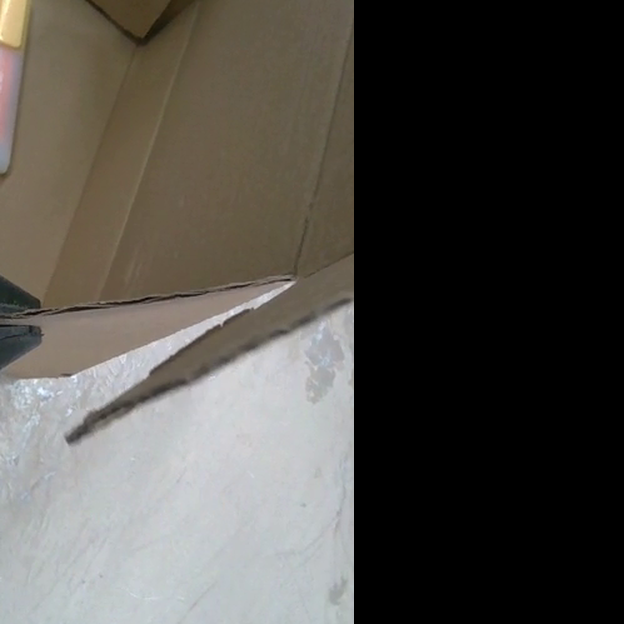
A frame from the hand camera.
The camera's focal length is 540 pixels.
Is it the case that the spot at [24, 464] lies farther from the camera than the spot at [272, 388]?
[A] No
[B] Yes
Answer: [A] No
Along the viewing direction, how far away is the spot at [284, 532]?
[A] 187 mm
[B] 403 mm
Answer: [B] 403 mm
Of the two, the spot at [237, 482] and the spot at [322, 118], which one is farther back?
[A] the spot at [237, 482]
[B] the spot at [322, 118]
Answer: [A] the spot at [237, 482]
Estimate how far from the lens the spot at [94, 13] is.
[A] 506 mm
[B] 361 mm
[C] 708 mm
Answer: [B] 361 mm
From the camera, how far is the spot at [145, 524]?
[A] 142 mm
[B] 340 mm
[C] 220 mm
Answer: [B] 340 mm
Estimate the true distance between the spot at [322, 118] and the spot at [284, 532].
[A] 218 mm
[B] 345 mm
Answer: [B] 345 mm
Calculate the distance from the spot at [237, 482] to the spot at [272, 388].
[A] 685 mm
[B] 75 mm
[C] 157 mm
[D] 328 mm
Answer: [B] 75 mm
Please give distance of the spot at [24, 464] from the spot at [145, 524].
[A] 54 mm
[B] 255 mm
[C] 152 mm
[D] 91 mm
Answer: [D] 91 mm
